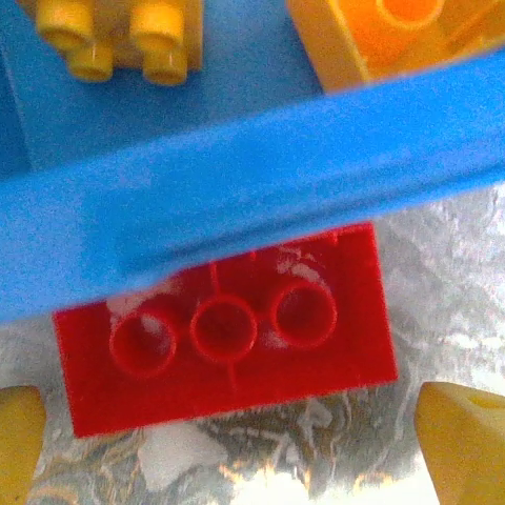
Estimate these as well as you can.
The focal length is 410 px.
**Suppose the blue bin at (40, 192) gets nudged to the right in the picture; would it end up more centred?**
yes

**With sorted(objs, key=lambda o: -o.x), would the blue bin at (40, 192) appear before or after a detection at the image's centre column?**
after

